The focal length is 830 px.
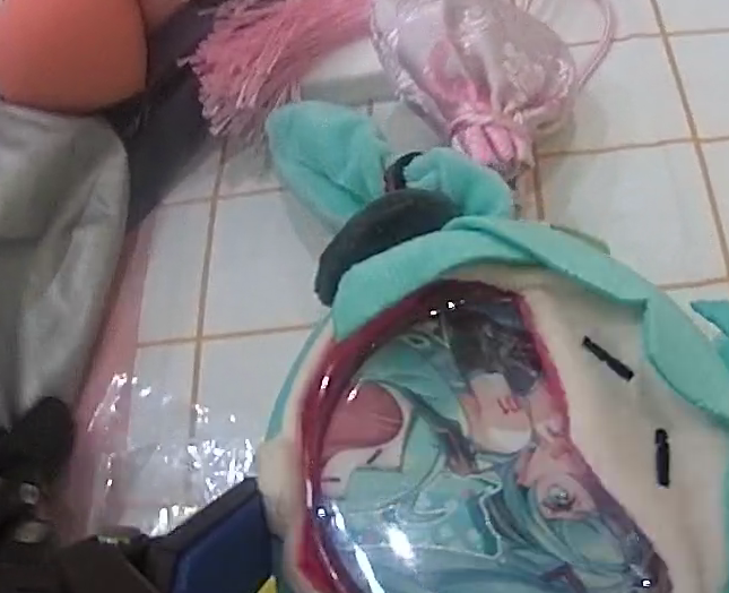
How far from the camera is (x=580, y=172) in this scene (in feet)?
0.770

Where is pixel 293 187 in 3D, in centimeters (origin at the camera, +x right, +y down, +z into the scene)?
(-2.1, -3.1, 24.1)

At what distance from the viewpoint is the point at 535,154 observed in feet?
0.793

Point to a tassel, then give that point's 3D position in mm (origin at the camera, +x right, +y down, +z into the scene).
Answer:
[474,62], at (30, -66, 232)

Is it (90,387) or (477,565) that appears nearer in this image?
(477,565)

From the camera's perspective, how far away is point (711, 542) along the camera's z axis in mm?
104

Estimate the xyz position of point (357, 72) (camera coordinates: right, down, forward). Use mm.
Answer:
(-3, -68, 256)

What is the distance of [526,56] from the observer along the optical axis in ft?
0.769

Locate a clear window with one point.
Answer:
(496,470)

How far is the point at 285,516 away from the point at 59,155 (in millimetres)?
166

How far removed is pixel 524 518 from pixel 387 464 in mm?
22

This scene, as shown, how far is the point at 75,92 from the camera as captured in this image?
0.246 meters

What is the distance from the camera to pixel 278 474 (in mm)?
122

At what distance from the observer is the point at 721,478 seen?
108mm

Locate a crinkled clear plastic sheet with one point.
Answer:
(157, 436)

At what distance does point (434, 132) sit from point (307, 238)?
4.7 cm

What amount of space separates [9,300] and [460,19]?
6.04 inches

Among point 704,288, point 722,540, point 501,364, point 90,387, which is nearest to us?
point 722,540

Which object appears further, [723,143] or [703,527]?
[723,143]

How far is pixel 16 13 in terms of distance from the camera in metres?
0.235
